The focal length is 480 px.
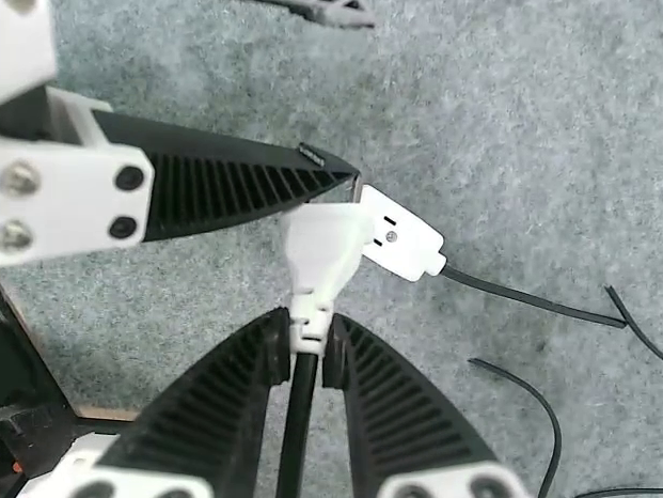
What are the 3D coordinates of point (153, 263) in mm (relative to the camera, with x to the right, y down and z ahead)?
(-90, 7, 247)

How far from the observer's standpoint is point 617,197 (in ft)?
0.869

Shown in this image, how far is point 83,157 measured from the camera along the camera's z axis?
0.274ft

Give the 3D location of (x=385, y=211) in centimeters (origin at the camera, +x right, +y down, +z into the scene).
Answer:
(2.6, -1.8, 23.2)

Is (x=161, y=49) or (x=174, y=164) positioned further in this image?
(x=161, y=49)

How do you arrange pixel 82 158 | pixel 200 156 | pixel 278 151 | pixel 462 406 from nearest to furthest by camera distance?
pixel 82 158 → pixel 200 156 → pixel 278 151 → pixel 462 406

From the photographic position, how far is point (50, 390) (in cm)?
25.6

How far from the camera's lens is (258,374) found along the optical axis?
10.2 centimetres

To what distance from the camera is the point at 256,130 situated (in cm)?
23.6

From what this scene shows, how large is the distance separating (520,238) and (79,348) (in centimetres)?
24.2

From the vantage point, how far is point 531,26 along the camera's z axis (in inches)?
9.38

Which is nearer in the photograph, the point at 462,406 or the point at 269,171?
the point at 269,171

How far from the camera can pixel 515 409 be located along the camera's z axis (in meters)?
0.290

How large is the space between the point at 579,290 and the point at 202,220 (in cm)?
24.0

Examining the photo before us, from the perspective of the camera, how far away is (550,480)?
297mm

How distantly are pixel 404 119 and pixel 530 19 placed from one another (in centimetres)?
7.9

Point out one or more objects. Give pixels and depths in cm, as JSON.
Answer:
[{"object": "white plug", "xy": [322, 248], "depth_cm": 12.0}, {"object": "white socket", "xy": [404, 242], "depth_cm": 23.6}]

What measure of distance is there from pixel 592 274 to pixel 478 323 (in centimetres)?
7.1
